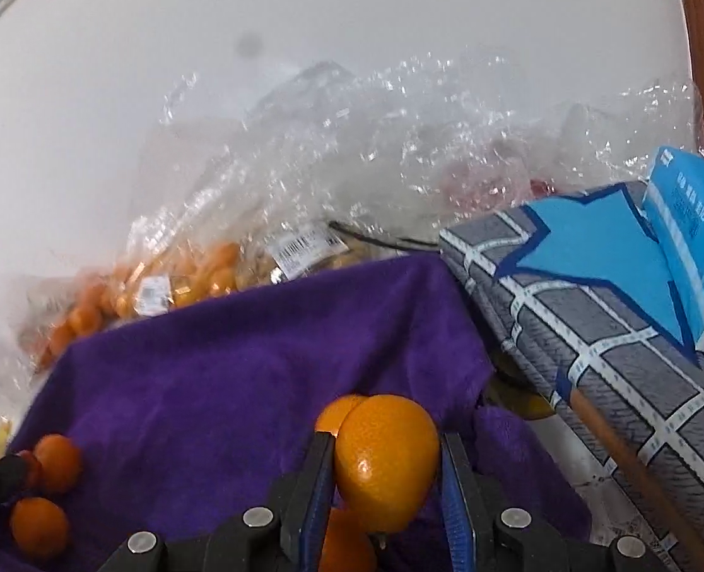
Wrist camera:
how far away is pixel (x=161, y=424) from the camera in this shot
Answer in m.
0.216 m
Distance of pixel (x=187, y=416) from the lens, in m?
0.217 m
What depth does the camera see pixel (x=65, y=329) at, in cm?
34.8 cm
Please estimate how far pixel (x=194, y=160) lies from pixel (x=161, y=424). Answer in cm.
26.8 cm
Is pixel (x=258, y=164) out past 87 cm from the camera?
no
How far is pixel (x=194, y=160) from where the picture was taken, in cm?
36.7 cm
